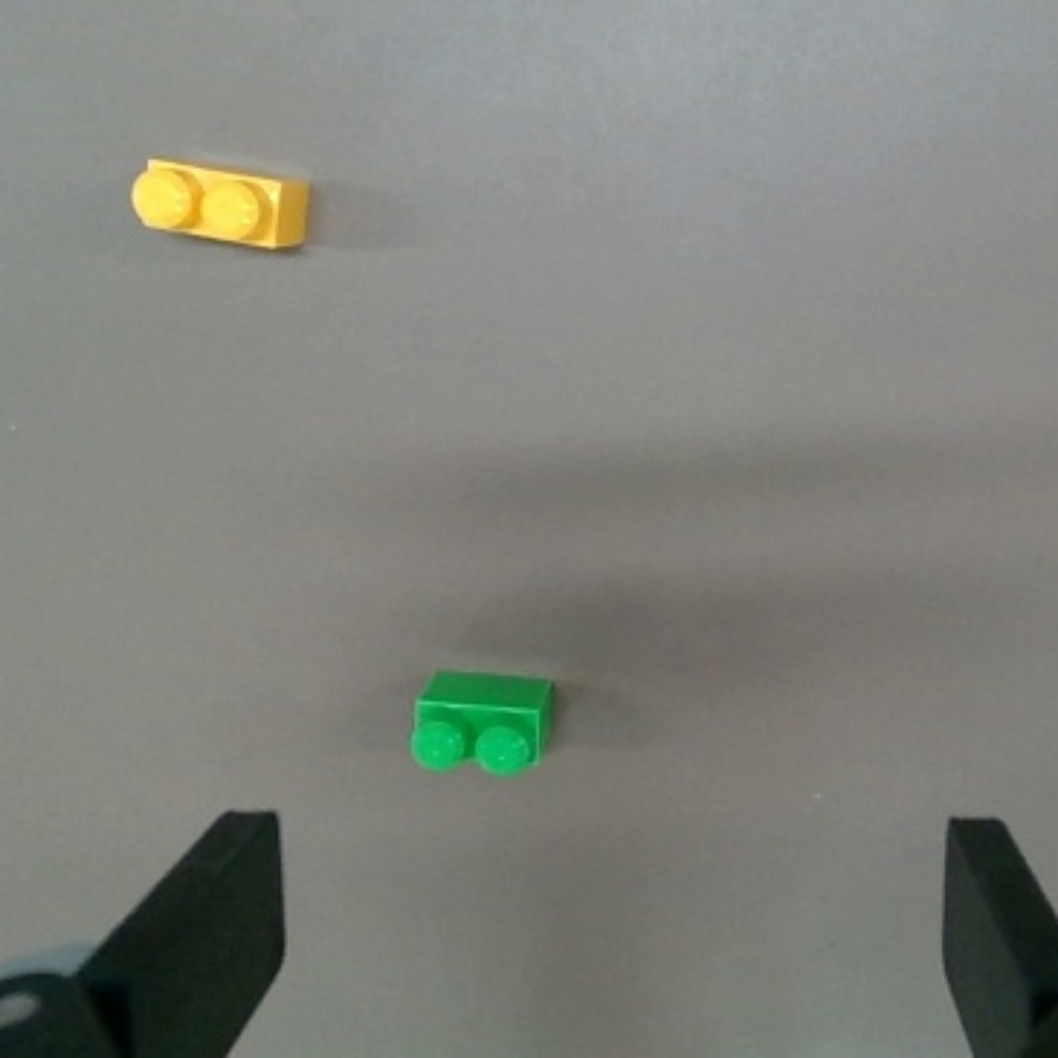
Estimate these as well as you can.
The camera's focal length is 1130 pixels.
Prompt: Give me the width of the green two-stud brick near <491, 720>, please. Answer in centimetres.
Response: 6.7

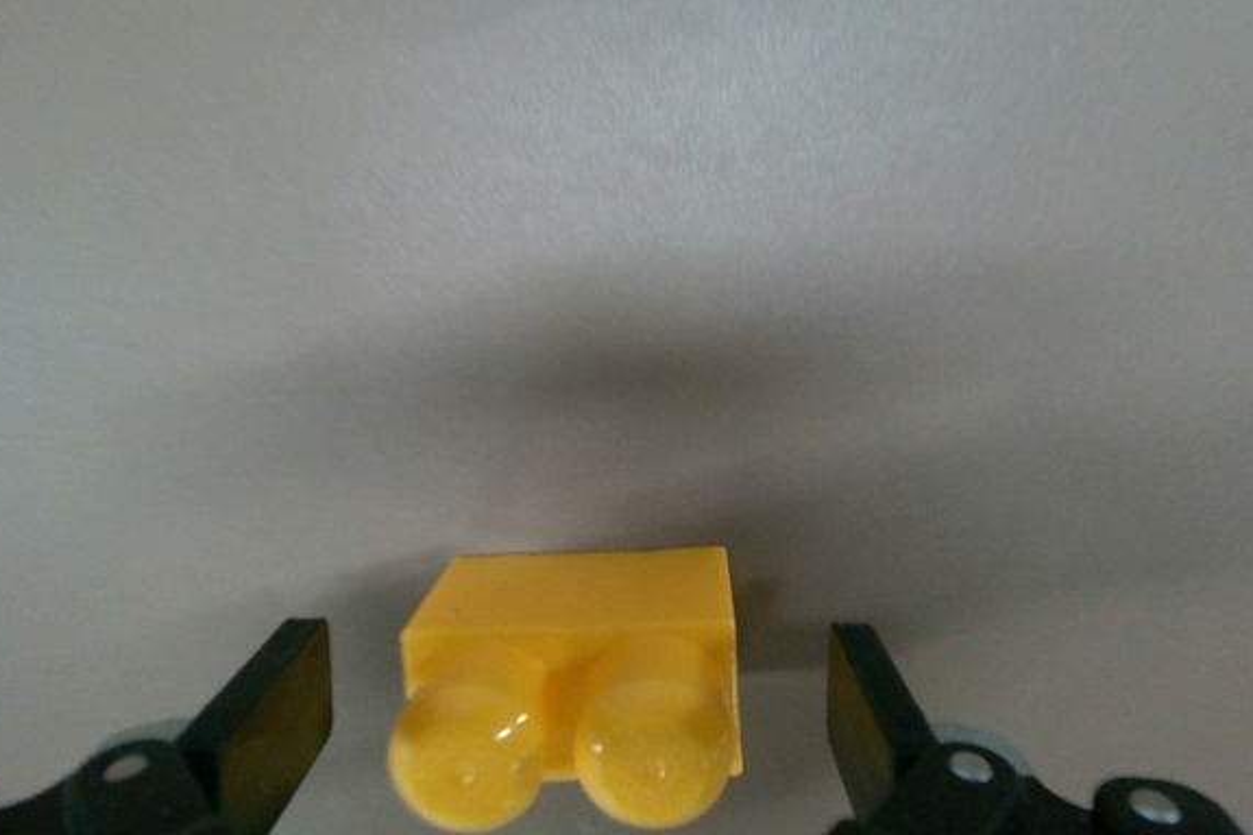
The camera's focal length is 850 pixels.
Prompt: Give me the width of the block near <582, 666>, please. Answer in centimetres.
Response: 5.7

